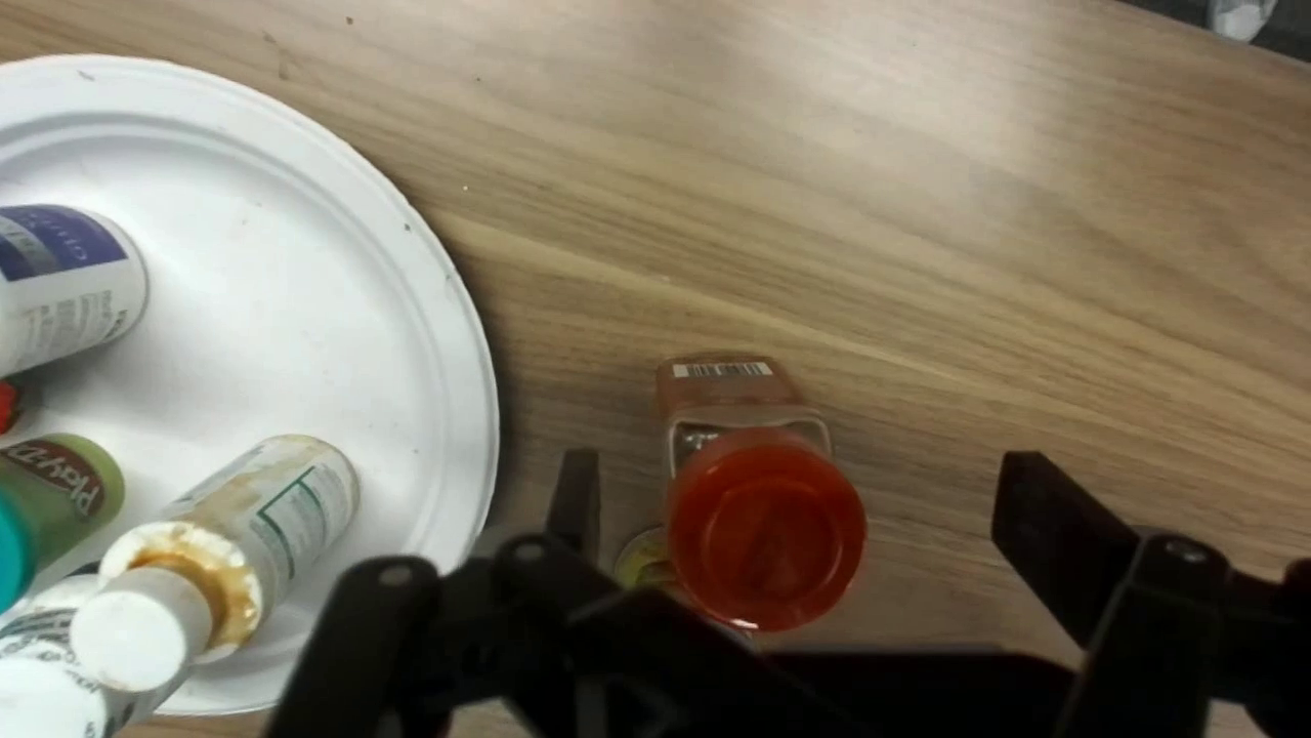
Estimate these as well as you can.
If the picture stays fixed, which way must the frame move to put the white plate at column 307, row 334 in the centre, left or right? left
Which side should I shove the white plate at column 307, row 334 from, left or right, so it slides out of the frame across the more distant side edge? left
